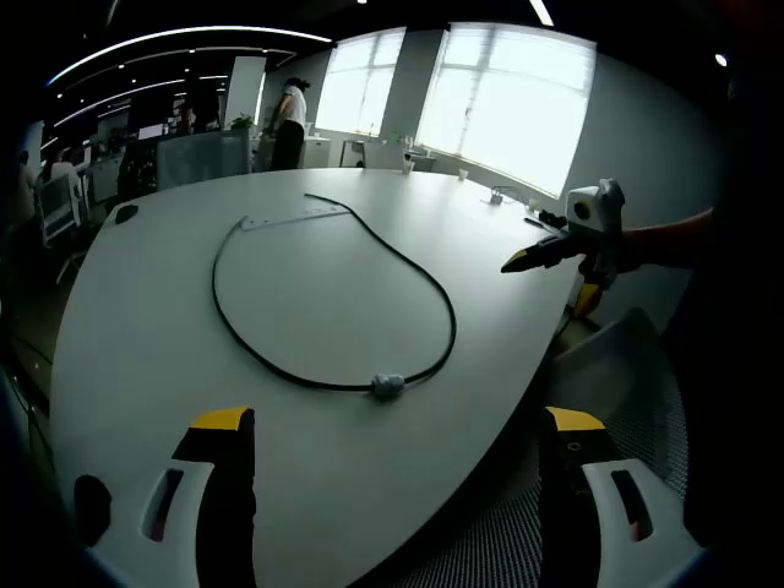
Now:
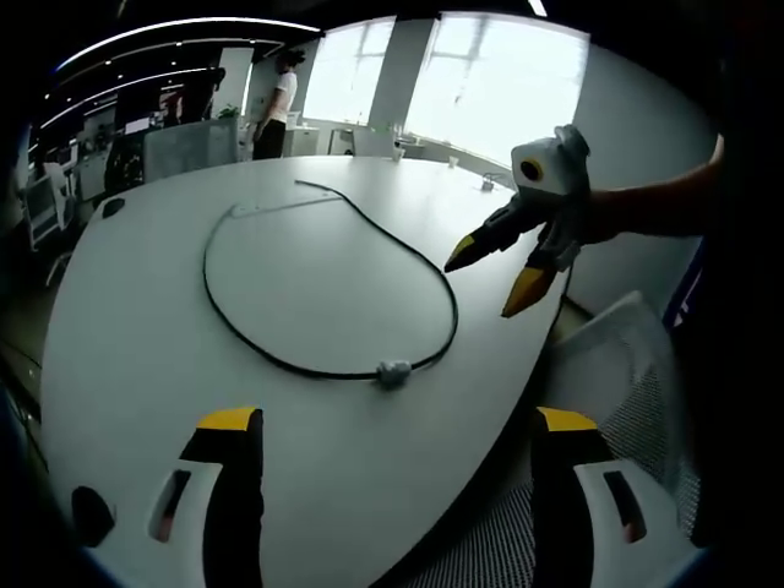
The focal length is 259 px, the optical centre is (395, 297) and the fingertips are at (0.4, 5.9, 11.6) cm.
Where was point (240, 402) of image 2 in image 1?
[235, 403]
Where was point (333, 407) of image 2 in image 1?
[329, 417]
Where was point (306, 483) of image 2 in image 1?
[299, 486]
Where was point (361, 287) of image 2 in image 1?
[363, 301]
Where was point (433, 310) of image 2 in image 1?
[432, 325]
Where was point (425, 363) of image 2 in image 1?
[420, 377]
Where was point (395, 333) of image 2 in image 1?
[393, 346]
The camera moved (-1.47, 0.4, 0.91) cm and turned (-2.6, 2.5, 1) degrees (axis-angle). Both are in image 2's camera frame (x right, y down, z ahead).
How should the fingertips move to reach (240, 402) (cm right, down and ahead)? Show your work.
In image 1: (235, 403)
Lens distortion: too large to triangulate
Depth ≈ 18.8 cm
Right of the camera ≈ -13.9 cm
Down from the camera ≈ 9.4 cm
From the fingertips = (right, down, depth) − fingertips = (-13.9, 9.4, 18.8) − (0.4, 5.9, 11.6) = (-14.3, 3.5, 7.2) cm
Between the fingers? no
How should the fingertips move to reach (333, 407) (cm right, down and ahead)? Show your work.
In image 1: (329, 417)
Lens distortion: too large to triangulate
Depth ≈ 21.4 cm
Right of the camera ≈ -5.6 cm
Down from the camera ≈ 9.9 cm
From the fingertips = (right, down, depth) − fingertips = (-5.6, 9.9, 21.4) − (0.4, 5.9, 11.6) = (-6.0, 4.0, 9.8) cm
Between the fingers? no
